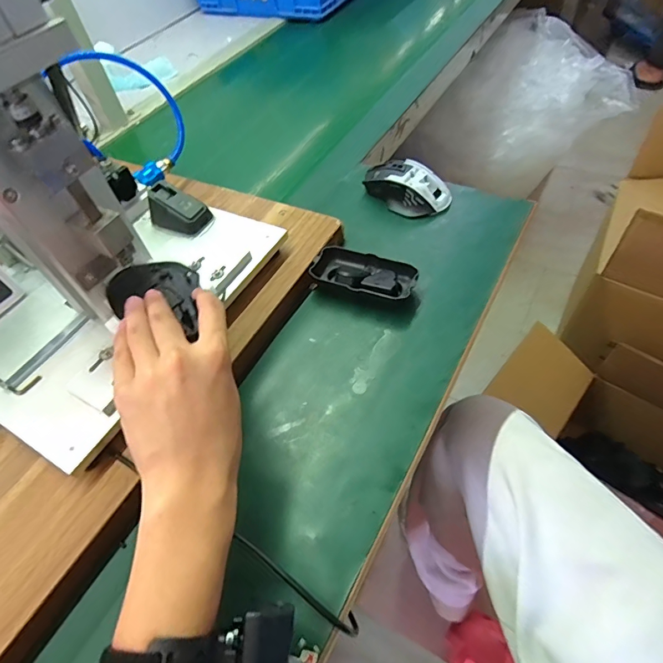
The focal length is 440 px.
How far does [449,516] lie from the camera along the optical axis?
0.598 metres

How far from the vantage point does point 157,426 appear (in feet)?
0.892

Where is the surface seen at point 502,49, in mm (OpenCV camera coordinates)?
(452, -747, 1152)

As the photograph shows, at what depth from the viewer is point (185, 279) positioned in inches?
15.16

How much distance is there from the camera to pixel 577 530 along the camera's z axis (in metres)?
0.426

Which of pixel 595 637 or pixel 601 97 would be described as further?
pixel 601 97

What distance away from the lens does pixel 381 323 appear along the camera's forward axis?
450 mm

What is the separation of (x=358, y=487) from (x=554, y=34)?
4.536 feet

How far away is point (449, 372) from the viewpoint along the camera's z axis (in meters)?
0.411

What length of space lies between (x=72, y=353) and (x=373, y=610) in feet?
2.589

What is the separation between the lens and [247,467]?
372mm

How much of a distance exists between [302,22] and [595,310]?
0.937 meters

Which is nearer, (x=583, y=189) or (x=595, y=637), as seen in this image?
(x=595, y=637)

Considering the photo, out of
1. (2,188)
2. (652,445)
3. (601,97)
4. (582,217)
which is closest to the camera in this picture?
(2,188)

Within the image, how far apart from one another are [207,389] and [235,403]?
26 mm

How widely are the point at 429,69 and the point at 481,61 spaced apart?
16.10 inches

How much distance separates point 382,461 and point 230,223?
0.302m

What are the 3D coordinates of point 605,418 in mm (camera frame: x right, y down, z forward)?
(681, 216, 1084)

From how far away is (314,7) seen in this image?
37.91 inches

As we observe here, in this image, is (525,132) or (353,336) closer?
(353,336)

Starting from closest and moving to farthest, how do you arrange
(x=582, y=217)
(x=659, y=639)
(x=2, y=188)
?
(x=2, y=188) < (x=659, y=639) < (x=582, y=217)

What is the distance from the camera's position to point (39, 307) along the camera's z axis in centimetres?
44.9

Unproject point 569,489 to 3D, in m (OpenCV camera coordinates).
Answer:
(0.244, 0.163, 0.448)
